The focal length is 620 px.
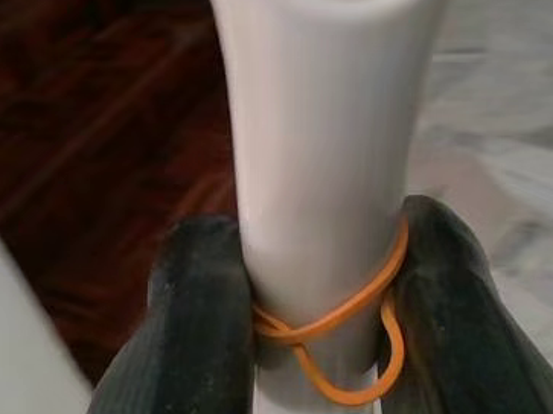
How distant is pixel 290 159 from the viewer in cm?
6.7

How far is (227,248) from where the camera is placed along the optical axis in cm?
8.0

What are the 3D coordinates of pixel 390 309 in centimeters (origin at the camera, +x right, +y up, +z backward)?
(1.4, -1.3, -7.6)

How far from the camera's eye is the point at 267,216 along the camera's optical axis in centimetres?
7.3

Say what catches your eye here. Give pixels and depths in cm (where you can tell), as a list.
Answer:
- cream broom handle [323, 192]: 6.8 cm
- orange rubber band [329, 332]

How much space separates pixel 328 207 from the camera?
0.069 metres

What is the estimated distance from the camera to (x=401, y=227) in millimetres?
80

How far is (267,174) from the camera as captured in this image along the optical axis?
0.070m

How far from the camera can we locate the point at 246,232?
78 millimetres

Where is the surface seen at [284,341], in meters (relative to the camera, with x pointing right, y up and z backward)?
(0.001, -0.017, -0.079)

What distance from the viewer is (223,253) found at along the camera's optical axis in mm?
79
